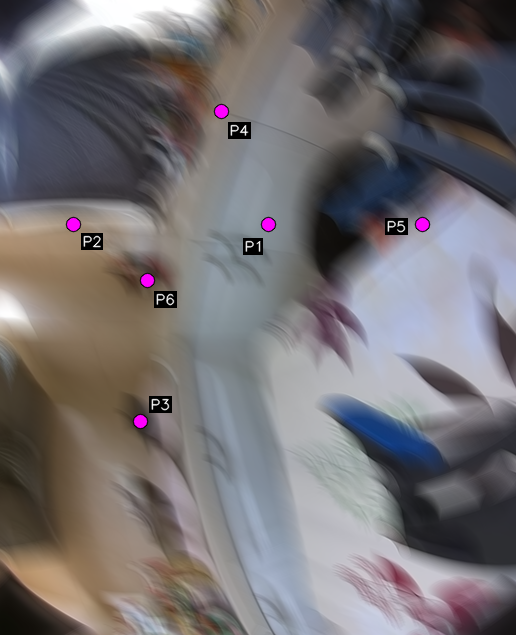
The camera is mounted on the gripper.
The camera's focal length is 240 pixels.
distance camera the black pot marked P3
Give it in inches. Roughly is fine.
32 inches
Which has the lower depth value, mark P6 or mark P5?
mark P5
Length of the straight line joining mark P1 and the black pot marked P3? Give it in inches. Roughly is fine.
35 inches
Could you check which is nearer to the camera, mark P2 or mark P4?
mark P4
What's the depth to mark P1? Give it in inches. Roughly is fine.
24 inches
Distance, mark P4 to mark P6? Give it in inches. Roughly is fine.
32 inches
